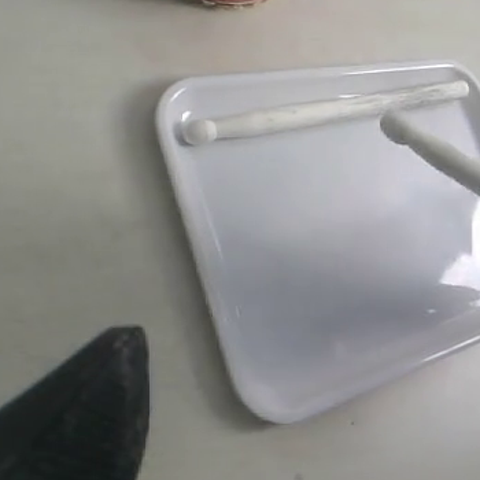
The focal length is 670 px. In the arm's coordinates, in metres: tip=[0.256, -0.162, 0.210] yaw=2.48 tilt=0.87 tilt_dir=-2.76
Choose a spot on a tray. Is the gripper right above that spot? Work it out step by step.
Tray: at (351, 266)
Going straight down, the gripper lands at: (70, 425)
Error right in the picture ≈ 0.150 m
Error up in the picture ≈ 0.094 m
Picture right, in the arm's axes = (cos(yaw), sin(yaw)) = (cos(2.48), sin(2.48)) = (-0.789, 0.614)
Picture up, in the arm's axes = (-sin(yaw), cos(yaw)) = (-0.614, -0.789)
Move = error right * picture right + error up * picture up = 0.150 * (-0.789, 0.614) + 0.094 * (-0.614, -0.789) = (-0.176, 0.018) m
Goal = tip + move = (0.256, -0.162) + (-0.176, 0.018) = (0.080, -0.144) m
Length of the move = sqrt((-0.176)^2 + 0.018^2) = 0.177 m
Lined up (within 0.02 m)? 0.177 >= 0.02, so no
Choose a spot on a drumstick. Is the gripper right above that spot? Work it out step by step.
Drumstick: at (287, 118)
Going straight down, the gripper lands at: (70, 425)
Error right in the picture ≈ 0.101 m
Error up in the picture ≈ 0.178 m
Picture right, in the arm's axes = (cos(yaw), sin(yaw)) = (cos(2.48), sin(2.48)) = (-0.789, 0.614)
Picture up, in the arm's axes = (-sin(yaw), cos(yaw)) = (-0.614, -0.789)
Move = error right * picture right + error up * picture up = 0.101 * (-0.789, 0.614) + 0.178 * (-0.614, -0.789) = (-0.189, -0.078) m
Goal = tip + move = (0.256, -0.162) + (-0.189, -0.078) = (0.067, -0.240) m
Length of the move = sqrt((-0.189)^2 + (-0.078)^2) = 0.204 m
Lined up (within 0.02 m)? 0.204 >= 0.02, so no
